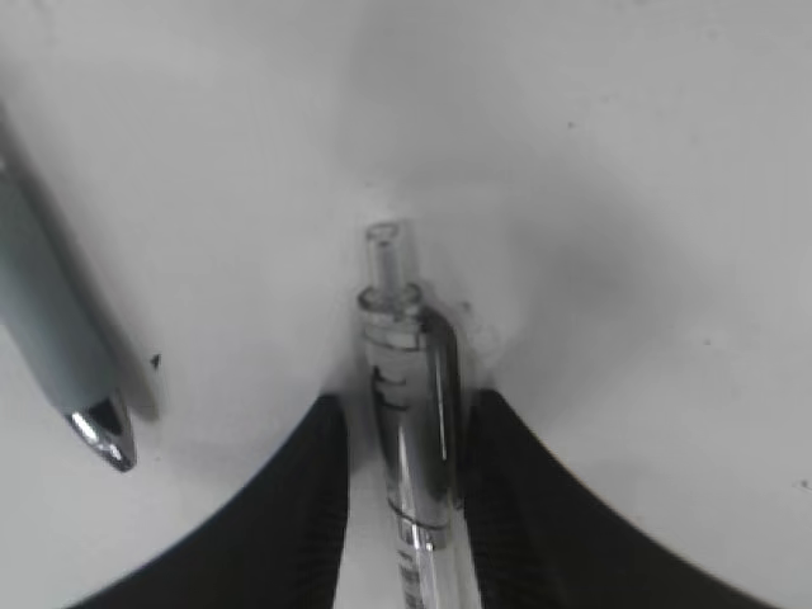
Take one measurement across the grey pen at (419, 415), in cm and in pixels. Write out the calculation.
Real size ≈ 1.5 cm
Edges: (377, 421), (457, 410)
Apparent size = √((457 − 377)² + (421 − 410)²) = 81 px
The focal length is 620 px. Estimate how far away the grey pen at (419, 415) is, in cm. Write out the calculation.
Distance = focal length × real size ÷ apparent size = 620 × 1.5 ÷ 81 = 11.5 cm
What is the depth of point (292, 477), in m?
0.085
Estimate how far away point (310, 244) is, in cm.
10.3
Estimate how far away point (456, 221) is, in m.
0.102
